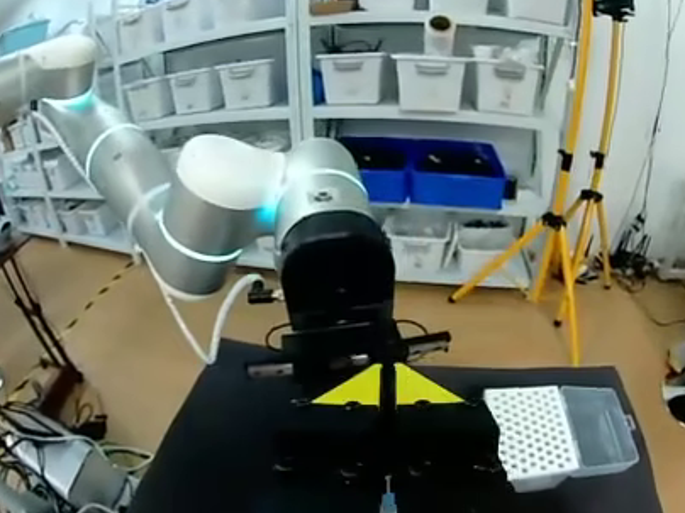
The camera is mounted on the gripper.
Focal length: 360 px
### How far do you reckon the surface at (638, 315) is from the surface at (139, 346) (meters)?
around 2.72 m

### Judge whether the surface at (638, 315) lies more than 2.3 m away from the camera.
nope

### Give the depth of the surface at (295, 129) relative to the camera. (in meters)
around 1.54 m

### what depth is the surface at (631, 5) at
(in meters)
around 0.82 m

